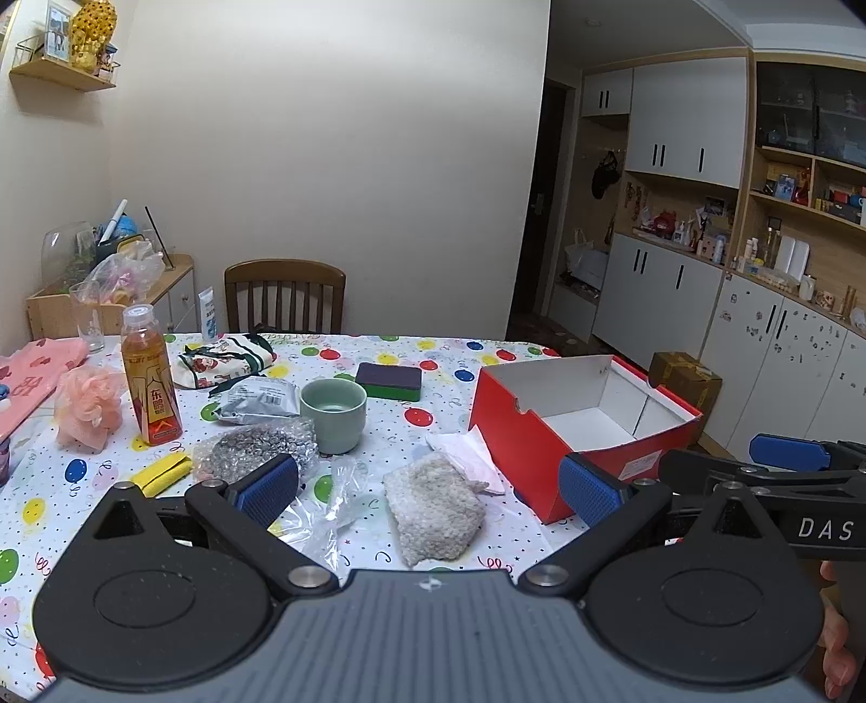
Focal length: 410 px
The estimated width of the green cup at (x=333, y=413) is 76 mm.
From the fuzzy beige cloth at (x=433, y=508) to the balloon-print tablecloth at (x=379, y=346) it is 468 mm.
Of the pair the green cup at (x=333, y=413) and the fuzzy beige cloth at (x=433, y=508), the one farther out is the green cup.
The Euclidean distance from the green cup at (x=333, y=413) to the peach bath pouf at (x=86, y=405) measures 335 mm.
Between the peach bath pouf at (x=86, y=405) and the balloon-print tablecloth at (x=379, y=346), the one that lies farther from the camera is the balloon-print tablecloth.
